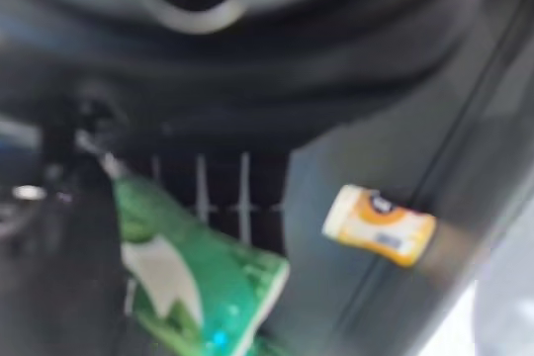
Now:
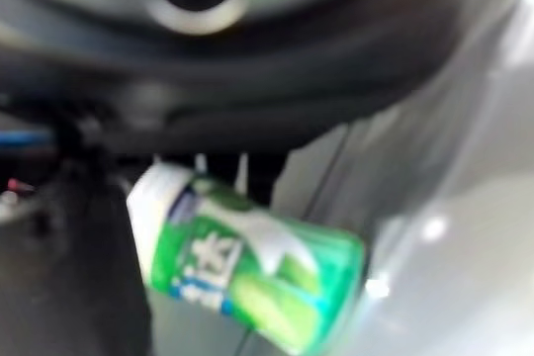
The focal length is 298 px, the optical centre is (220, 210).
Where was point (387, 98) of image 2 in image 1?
on the gripper
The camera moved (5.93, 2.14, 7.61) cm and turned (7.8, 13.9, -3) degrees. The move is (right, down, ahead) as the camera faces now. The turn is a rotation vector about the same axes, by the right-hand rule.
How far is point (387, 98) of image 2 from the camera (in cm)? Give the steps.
In image 1: it moves with the camera, so can't triangulate
Estimated depth ≈ 5.8 cm
